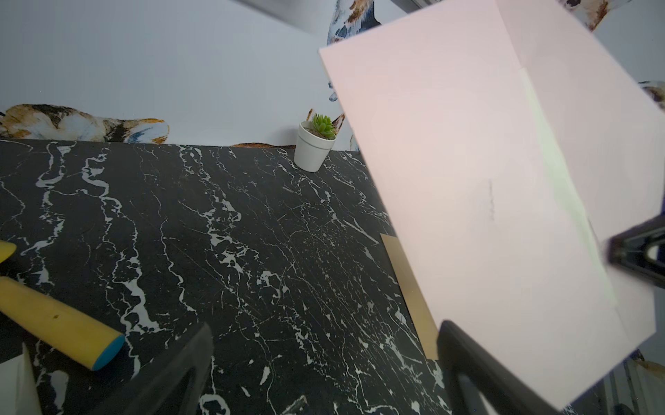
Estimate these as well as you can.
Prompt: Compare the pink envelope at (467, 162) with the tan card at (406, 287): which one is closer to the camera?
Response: the pink envelope

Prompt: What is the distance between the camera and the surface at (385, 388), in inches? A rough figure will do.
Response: ~10 in

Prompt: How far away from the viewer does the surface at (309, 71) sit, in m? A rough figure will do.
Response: ~0.54 m

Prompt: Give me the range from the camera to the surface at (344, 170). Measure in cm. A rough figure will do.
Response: ~64 cm

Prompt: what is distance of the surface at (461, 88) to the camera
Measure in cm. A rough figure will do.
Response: ~12 cm

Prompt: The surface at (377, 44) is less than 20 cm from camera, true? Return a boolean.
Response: true

